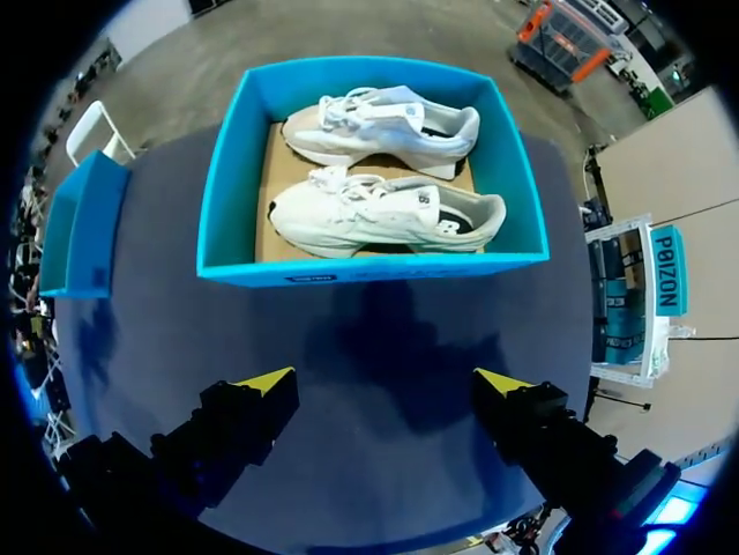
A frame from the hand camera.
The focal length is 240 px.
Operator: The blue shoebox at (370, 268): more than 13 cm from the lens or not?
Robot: yes
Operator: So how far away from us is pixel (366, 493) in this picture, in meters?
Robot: 0.311 m
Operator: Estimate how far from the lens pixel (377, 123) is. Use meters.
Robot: 0.254 m
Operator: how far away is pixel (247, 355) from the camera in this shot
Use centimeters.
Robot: 30.9 cm
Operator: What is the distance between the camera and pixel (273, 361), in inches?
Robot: 12.4 in
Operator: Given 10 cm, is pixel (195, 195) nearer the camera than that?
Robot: no
